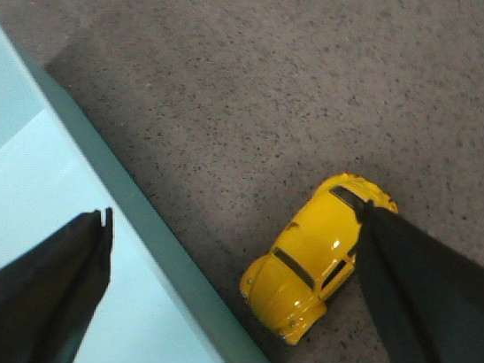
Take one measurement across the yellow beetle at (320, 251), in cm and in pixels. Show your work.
True size: about 10.4 cm
Opposite edges: (260, 320), (377, 186)
Apparent size = sqrt((377 - 260)^2 + (320 - 186)^2) = 178 px
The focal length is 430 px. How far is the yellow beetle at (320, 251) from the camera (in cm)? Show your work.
Distance from the camera = focal length * true size / apparent size = 430 * 10.4 / 178 = 25.1 cm
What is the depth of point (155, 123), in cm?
36.0
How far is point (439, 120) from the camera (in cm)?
28.3
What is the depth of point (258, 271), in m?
0.251
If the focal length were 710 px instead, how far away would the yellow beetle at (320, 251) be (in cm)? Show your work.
Distance from the camera = focal length * true size / apparent size = 710 * 10.4 / 178 = 41.5 cm
